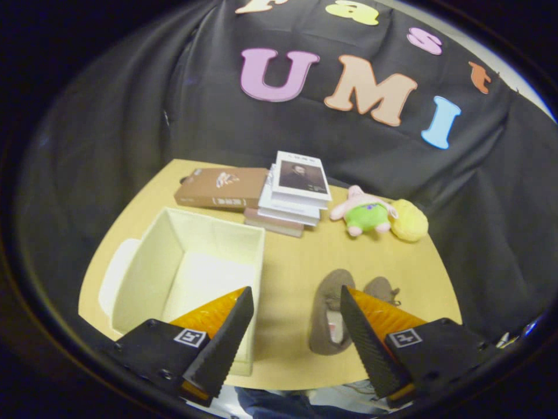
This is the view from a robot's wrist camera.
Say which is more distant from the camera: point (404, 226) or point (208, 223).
point (404, 226)
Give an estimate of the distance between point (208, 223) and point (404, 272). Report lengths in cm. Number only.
54.8
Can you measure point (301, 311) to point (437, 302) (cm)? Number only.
43.8
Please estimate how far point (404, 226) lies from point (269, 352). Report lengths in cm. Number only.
60.0
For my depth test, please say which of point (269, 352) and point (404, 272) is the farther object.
point (404, 272)
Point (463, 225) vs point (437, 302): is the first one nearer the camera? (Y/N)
N
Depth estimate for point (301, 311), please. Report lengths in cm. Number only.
34.3
